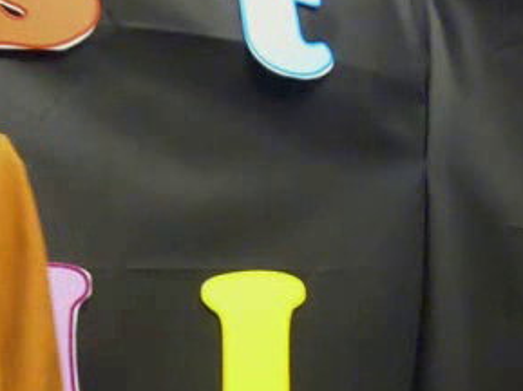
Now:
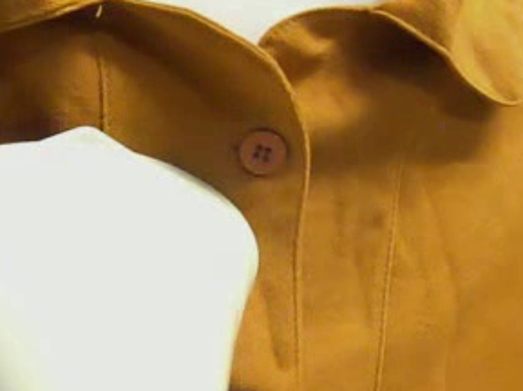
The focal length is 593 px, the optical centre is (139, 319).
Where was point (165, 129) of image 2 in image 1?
out of view
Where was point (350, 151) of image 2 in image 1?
out of view
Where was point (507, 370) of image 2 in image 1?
out of view
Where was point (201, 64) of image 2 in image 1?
out of view
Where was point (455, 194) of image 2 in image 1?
out of view
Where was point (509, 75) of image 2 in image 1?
out of view
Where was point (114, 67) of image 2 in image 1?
out of view
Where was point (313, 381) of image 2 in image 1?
out of view
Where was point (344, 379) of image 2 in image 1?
out of view
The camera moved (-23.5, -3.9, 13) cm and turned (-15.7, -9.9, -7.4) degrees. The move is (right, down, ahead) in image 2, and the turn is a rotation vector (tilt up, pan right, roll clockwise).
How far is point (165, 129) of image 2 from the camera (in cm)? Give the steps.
Same point in image 1: out of view, so can't triangulate
Estimated depth ≈ 16.8 cm
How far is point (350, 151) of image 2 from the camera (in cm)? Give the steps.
Same point in image 1: out of view, so can't triangulate
Estimated depth ≈ 17.8 cm
